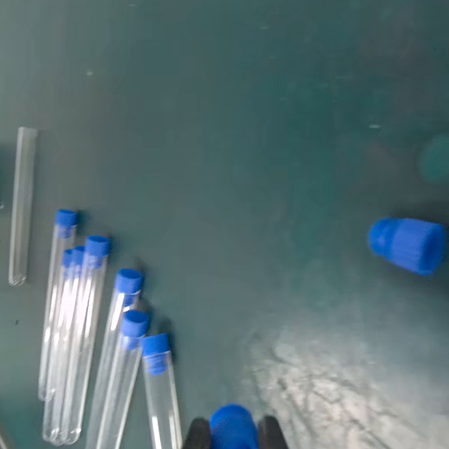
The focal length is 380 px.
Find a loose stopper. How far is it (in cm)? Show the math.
Position in the image: (406, 245)
Opposite edges: (399, 266), (415, 219)
Apparent span = √((415 - 399)² + (266 - 219)²) = 50 px
Real span ≈ 1.5 cm
Distance from the camera = focal length · real span / apparent span = 380 · 1.5 / 50 = 11.4 cm
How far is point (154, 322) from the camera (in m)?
0.24
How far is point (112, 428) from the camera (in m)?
0.27
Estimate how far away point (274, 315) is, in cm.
17.4
